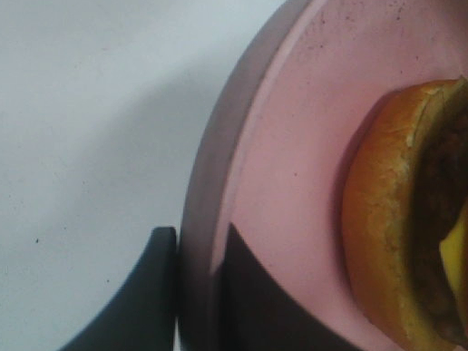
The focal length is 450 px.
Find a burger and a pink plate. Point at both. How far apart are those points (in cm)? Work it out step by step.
Burger: at (407, 198), depth ≈ 14.7 cm
Pink plate: at (381, 24), depth ≈ 15.9 cm
Gap across the image ≈ 5.9 cm
Depth gap = 15.9 − 14.7 = 1.2 cm
Distance = √(gap across the image² + depth gap²) = √(5.9² + 1.2²) = 6.0 cm
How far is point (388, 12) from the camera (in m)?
0.16
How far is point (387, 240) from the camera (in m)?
0.15
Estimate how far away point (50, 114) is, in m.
0.27
